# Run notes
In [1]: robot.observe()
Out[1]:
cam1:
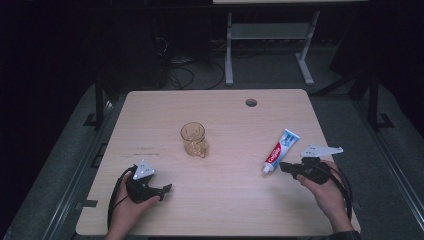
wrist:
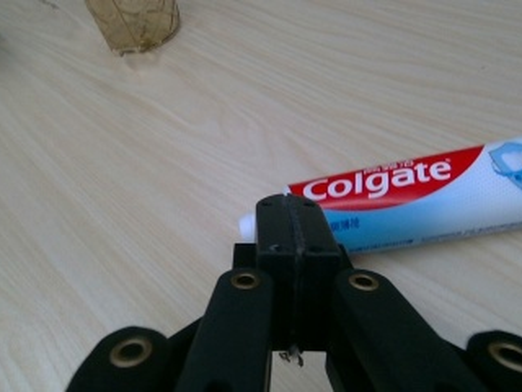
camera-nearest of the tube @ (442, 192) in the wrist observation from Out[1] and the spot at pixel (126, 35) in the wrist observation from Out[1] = The tube @ (442, 192) in the wrist observation from Out[1].
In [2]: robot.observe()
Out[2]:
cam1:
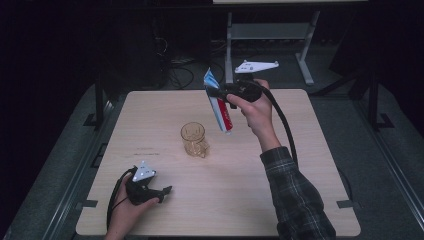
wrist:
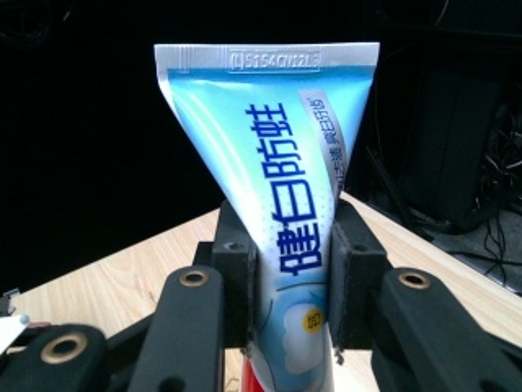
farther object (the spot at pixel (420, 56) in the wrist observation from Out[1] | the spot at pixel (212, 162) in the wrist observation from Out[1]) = The spot at pixel (420, 56) in the wrist observation from Out[1].
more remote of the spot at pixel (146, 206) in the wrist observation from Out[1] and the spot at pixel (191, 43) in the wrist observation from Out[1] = The spot at pixel (191, 43) in the wrist observation from Out[1].
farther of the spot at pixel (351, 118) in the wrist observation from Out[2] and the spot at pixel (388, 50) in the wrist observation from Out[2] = The spot at pixel (388, 50) in the wrist observation from Out[2].
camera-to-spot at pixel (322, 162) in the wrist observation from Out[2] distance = 3.4 inches.
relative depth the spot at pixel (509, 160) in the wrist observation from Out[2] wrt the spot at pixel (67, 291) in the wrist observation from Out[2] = 36.2 inches.
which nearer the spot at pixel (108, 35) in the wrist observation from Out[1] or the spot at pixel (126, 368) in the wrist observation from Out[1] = The spot at pixel (126, 368) in the wrist observation from Out[1].
